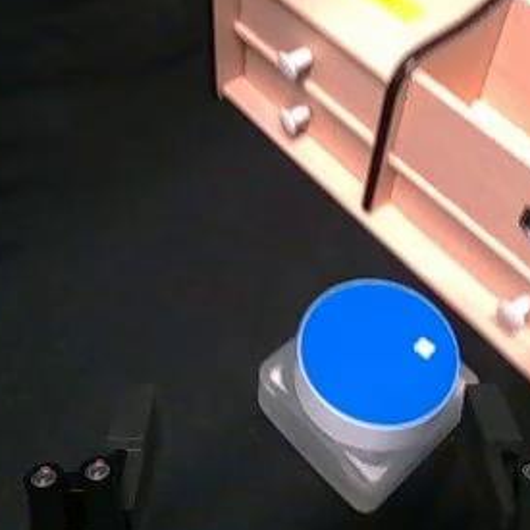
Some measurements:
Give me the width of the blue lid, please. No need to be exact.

5 cm

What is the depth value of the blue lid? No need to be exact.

25 cm

